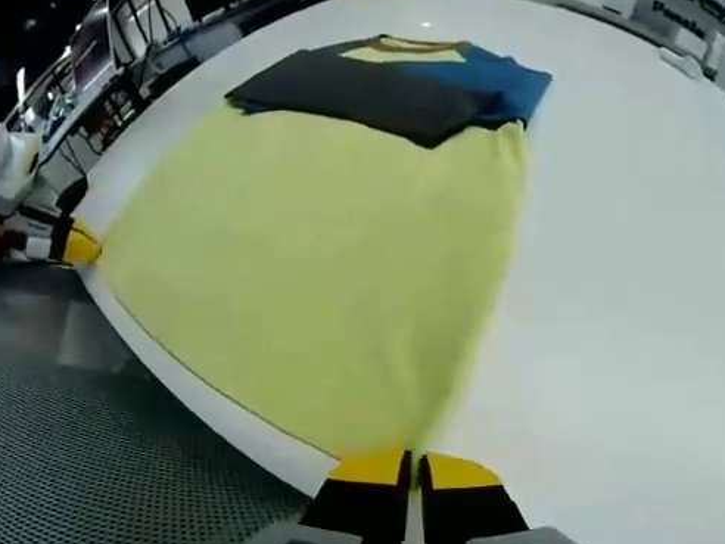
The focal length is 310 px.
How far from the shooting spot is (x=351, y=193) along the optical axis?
0.196m

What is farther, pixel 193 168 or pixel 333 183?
pixel 193 168

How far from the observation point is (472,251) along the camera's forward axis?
158 mm

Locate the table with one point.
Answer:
(687, 263)

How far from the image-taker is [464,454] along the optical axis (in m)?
0.109

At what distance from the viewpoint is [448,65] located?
0.279 meters

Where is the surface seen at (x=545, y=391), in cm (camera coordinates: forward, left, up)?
(11.4, -8.1, -5.3)

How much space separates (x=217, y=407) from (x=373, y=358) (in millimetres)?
90

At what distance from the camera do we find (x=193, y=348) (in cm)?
16.3

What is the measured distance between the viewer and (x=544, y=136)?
20.1 centimetres

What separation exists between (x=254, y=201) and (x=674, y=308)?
0.288 m

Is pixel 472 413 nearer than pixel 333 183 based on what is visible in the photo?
Yes

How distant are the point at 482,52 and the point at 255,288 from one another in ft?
1.212

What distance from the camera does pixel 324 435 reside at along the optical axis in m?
0.125

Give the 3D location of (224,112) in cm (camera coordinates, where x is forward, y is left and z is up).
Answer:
(32.0, 17.4, 19.7)

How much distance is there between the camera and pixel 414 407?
12.4 cm

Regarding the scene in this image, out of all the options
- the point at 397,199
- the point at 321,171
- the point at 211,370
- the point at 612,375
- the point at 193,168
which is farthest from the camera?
the point at 193,168

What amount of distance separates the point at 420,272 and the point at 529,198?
88 millimetres
